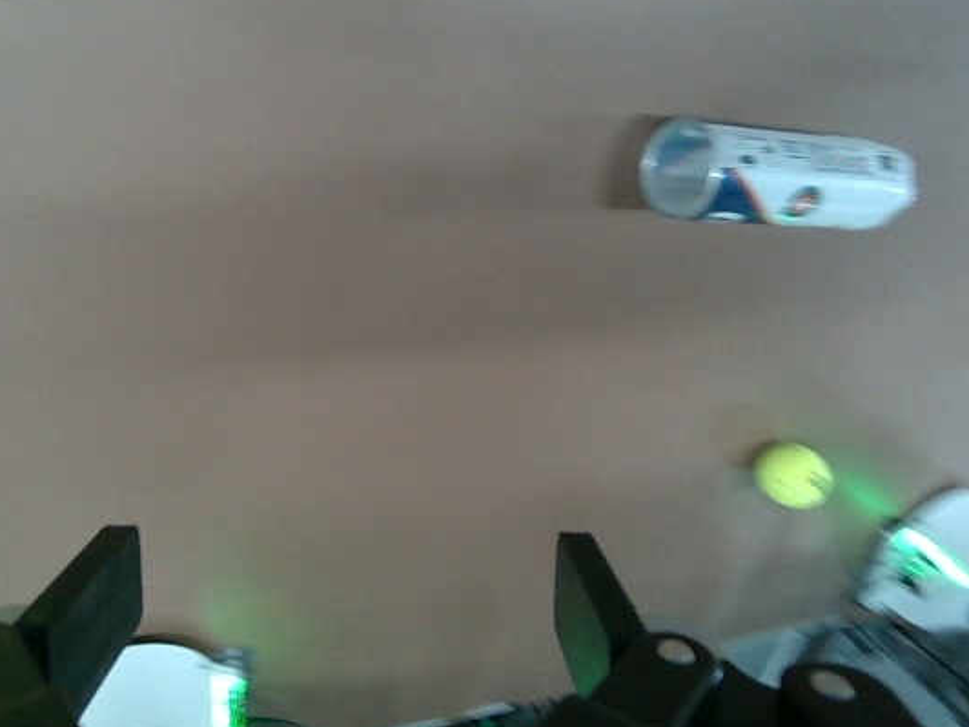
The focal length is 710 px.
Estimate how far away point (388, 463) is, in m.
0.620
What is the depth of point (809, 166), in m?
0.511
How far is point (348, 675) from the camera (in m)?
0.744
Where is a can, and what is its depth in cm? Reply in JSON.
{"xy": [705, 170], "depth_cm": 49.6}
